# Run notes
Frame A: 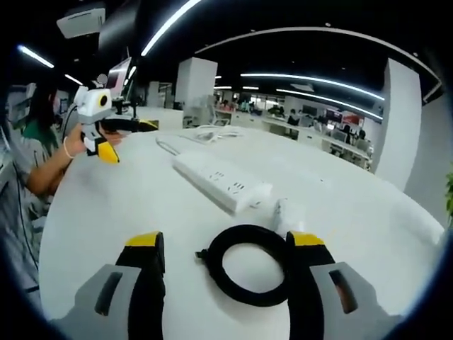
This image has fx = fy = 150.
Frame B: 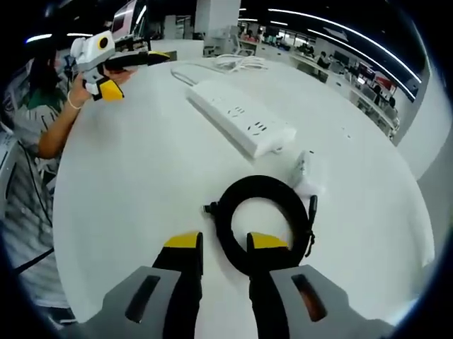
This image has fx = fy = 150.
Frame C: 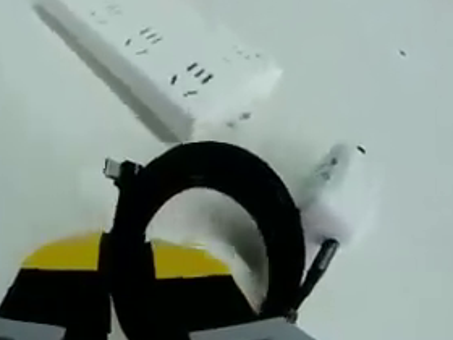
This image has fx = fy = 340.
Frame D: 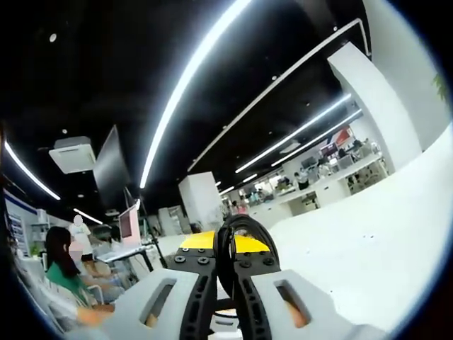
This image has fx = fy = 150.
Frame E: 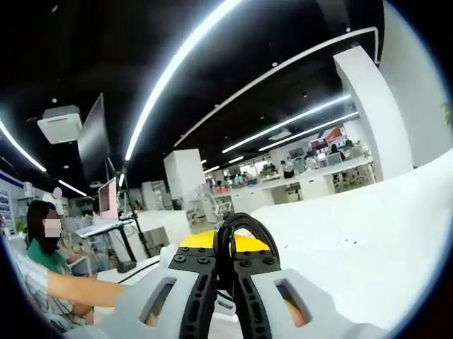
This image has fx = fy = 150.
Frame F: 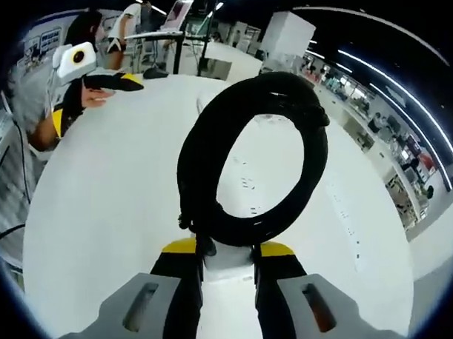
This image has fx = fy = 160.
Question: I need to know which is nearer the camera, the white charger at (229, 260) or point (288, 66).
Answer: white charger at (229, 260)

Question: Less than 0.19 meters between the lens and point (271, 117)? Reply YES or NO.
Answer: NO

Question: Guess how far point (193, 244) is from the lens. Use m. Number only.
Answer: 0.090

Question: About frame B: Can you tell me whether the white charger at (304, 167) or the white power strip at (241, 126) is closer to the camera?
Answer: white charger

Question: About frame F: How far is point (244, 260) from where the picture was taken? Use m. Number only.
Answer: 0.087

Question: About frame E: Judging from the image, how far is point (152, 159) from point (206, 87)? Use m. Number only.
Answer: 3.790

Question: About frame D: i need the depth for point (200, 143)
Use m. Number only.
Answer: 3.937

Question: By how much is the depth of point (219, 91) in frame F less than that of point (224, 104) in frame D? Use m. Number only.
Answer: 2.334

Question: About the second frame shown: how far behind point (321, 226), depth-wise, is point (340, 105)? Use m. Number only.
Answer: 0.318

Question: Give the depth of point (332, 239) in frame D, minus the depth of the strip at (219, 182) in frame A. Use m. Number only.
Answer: 0.138

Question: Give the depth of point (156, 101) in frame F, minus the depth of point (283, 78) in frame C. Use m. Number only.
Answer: 0.083

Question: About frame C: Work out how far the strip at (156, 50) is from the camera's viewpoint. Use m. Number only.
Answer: 0.209

